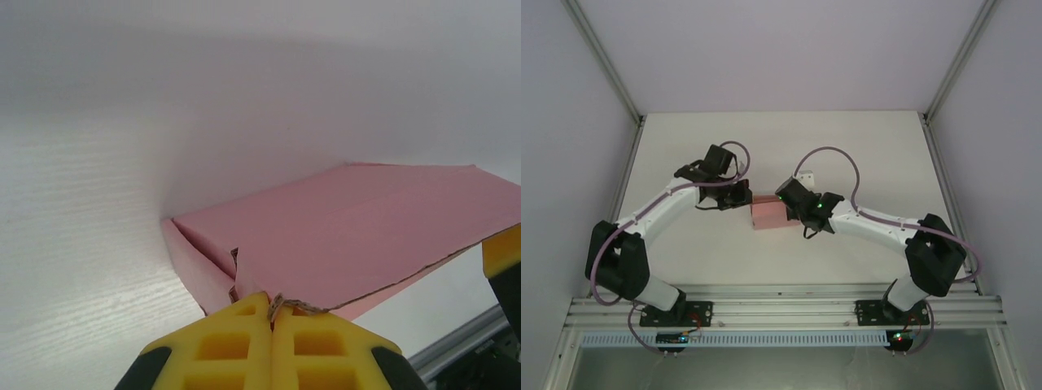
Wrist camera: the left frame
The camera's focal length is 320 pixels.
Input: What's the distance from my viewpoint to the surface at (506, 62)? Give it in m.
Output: 0.346 m
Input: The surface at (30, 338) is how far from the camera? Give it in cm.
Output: 16.6 cm
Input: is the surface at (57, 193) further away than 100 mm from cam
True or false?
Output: True
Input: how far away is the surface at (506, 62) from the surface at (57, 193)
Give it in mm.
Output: 442 mm
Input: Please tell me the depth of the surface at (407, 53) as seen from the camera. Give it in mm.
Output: 269 mm
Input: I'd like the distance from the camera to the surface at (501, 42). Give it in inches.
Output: 13.2 in
